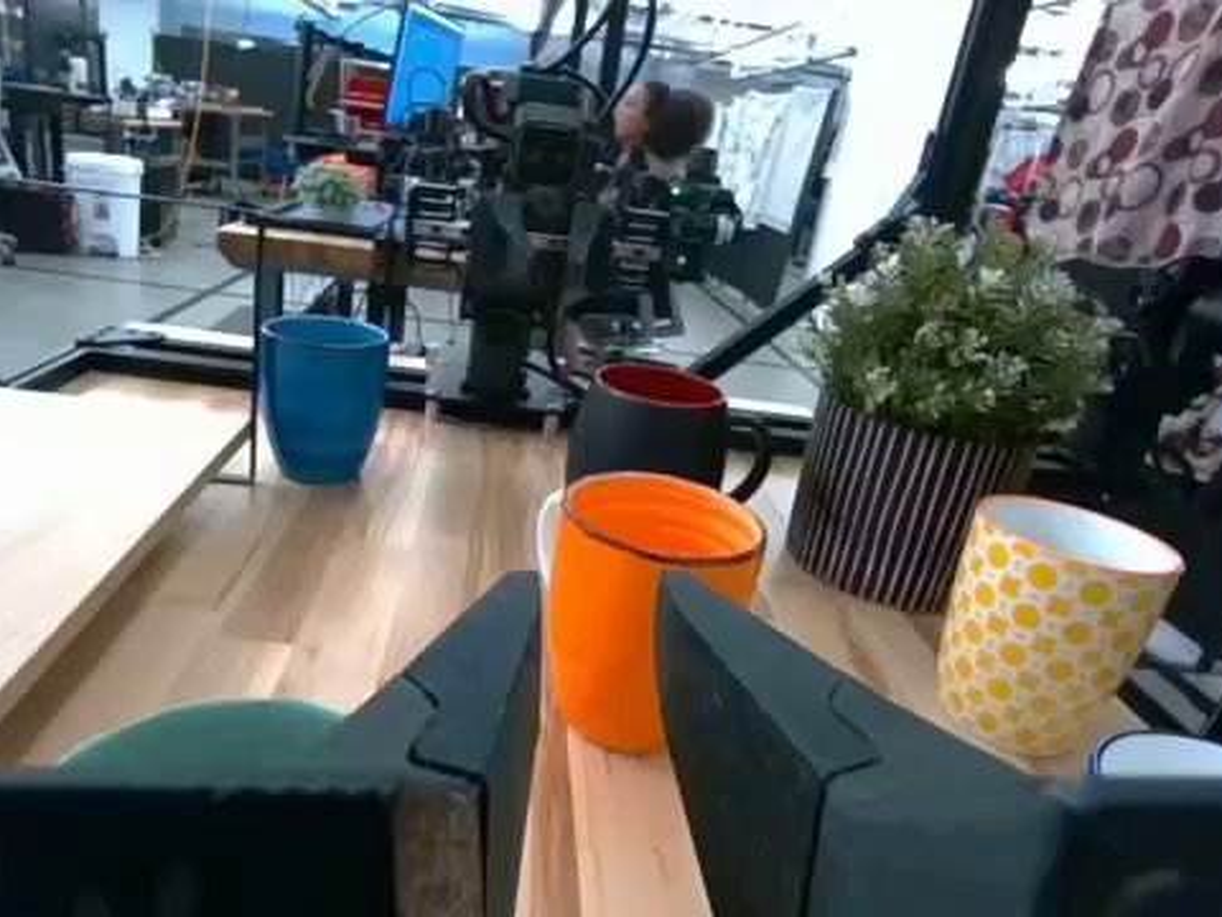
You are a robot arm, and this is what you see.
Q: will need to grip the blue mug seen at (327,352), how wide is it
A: Maybe 8.1 centimeters.
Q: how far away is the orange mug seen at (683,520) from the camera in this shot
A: Close to 38.4 centimeters.
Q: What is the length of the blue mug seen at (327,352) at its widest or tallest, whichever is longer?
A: I make the blue mug seen at (327,352) about 11.7 centimeters.
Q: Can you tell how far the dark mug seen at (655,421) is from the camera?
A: Its depth is about 48.9 centimeters.
